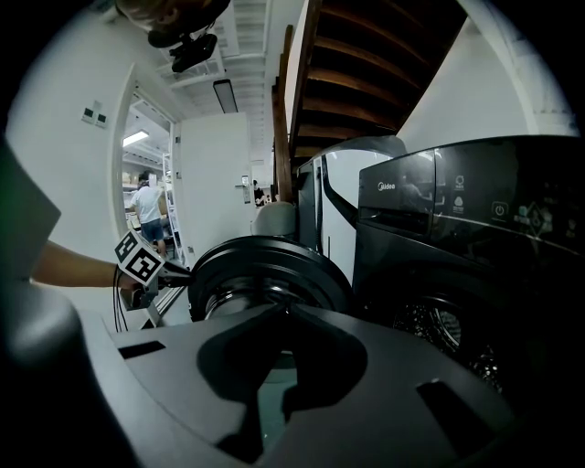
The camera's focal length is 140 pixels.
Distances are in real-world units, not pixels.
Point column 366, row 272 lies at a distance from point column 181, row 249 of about 8 feet.
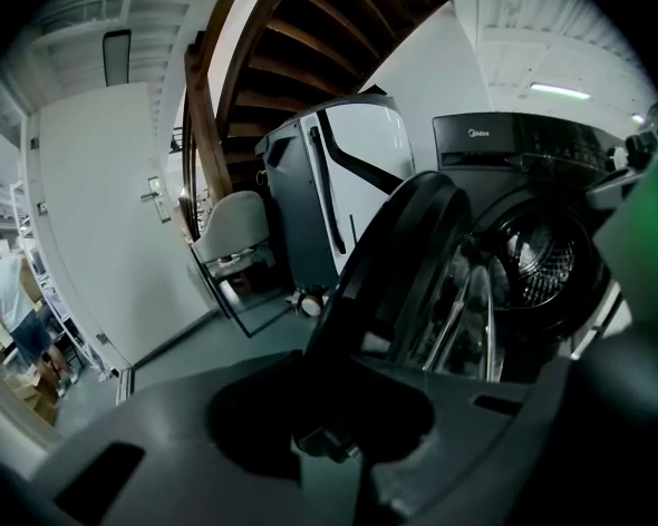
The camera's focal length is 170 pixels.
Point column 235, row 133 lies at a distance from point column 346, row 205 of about 4 feet.
